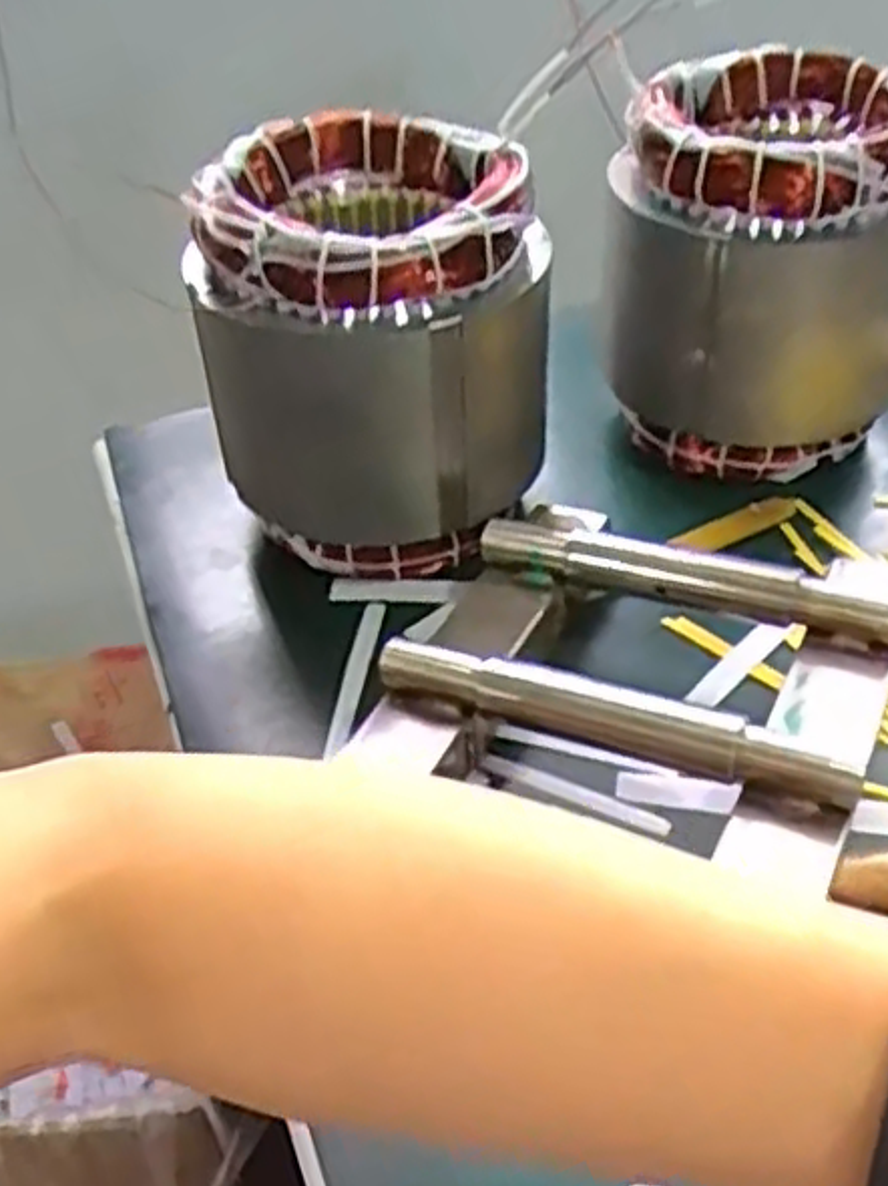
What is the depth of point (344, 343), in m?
0.463
